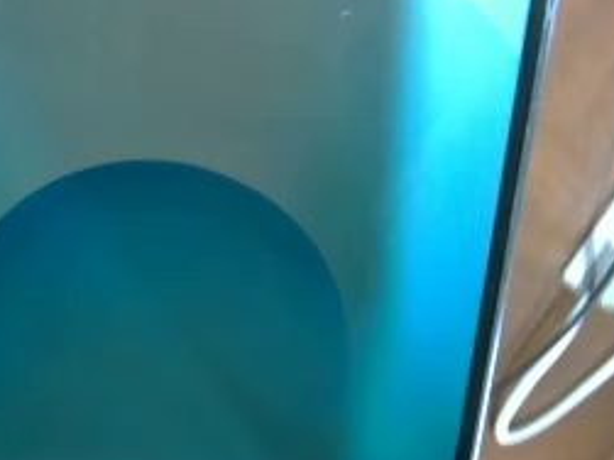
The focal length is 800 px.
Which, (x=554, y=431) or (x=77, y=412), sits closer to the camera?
(x=77, y=412)

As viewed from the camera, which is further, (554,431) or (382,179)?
(554,431)

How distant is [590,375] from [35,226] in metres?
0.575

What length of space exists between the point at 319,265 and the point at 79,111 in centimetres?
2.8

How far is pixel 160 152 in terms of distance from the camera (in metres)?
0.075

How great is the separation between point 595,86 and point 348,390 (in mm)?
310

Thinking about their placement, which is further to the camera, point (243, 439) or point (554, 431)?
point (554, 431)

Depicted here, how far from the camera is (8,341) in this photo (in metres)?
0.077

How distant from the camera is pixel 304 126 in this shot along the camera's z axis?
0.077 meters

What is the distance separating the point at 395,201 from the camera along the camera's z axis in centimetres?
8.0

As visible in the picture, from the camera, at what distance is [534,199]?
38.3cm

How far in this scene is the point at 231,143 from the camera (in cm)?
7.6

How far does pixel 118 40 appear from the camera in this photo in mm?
72

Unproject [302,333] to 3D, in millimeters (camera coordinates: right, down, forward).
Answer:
(-1, 11, 82)

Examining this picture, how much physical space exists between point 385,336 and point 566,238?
369mm

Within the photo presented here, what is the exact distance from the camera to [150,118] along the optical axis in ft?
0.243

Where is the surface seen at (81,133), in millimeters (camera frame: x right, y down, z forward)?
(-21, -9, 73)

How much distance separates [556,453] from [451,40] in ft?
2.144

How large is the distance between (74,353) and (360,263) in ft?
0.099

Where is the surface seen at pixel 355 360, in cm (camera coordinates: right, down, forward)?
(0.5, 1.4, 8.3)

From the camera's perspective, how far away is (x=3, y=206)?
7.3 centimetres
